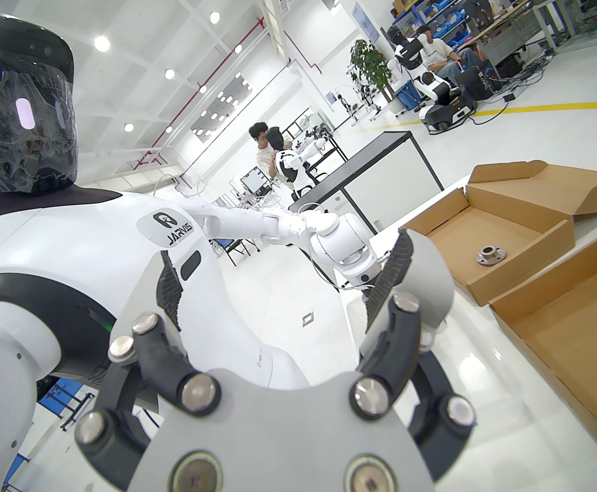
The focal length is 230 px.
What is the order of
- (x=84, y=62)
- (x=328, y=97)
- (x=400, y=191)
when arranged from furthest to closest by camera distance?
(x=328, y=97)
(x=84, y=62)
(x=400, y=191)

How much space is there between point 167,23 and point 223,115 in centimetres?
229.6

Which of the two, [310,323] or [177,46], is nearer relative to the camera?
[310,323]

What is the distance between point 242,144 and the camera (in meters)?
5.448

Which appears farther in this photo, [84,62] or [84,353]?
[84,62]

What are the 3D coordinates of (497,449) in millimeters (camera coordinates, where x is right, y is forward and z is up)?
(266, 286, -272)

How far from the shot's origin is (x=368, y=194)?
3.714 feet

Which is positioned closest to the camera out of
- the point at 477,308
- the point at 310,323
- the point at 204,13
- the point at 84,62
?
the point at 477,308

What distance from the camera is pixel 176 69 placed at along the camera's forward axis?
13.861 feet

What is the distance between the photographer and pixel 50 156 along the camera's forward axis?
27.5cm

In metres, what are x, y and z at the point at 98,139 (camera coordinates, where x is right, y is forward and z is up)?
(-3.907, 4.107, 2.070)

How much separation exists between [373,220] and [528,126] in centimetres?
218.3

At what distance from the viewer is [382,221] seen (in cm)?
119.3

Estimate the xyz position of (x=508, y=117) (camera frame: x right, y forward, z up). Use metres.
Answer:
(2.294, 2.364, 1.399)

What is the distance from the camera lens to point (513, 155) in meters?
1.884

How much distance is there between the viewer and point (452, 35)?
3.646 m

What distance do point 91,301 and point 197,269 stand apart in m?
0.145

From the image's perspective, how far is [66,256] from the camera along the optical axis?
0.227 metres

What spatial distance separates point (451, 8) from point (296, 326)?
17.396ft

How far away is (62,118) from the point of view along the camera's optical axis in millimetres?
278

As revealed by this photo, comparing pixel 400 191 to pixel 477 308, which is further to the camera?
pixel 400 191

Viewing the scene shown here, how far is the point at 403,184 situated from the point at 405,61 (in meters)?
3.033

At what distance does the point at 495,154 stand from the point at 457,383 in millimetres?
2523
